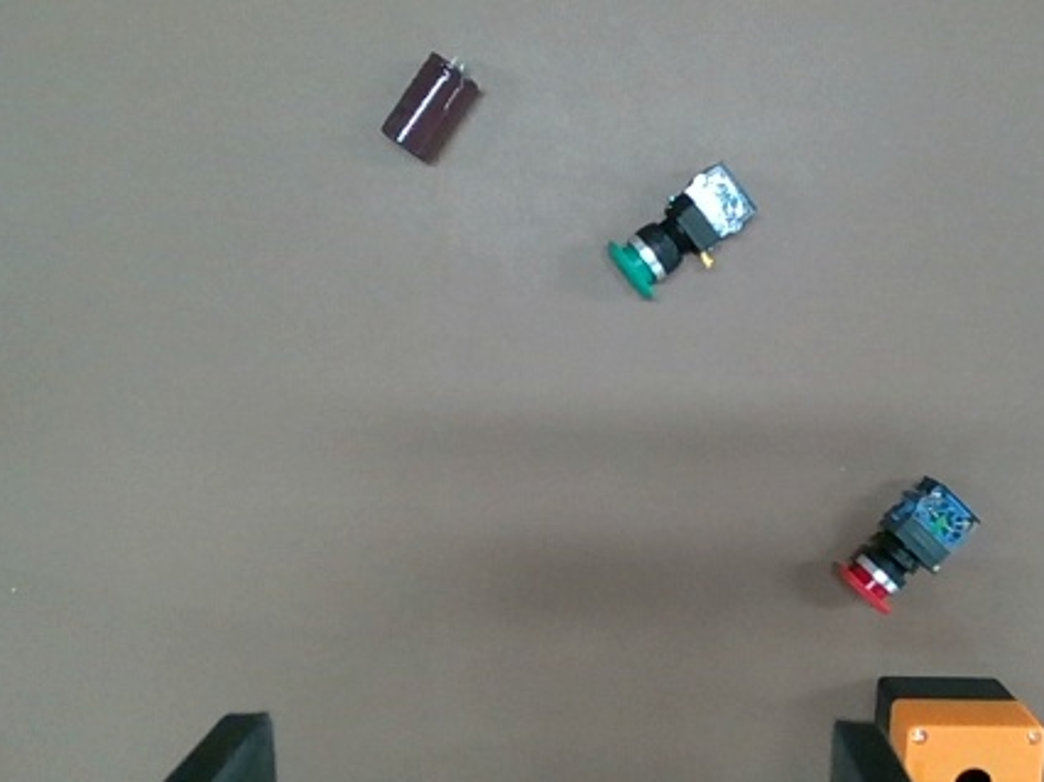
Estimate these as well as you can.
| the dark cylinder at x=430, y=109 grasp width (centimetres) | 3.3 |
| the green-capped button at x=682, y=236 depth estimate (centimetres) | 51.2 |
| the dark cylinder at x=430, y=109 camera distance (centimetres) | 50.0 |
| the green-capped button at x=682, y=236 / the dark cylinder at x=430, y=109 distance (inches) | 5.9 |
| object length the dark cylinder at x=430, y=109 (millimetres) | 51 |
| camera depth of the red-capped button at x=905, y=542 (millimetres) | 534 |
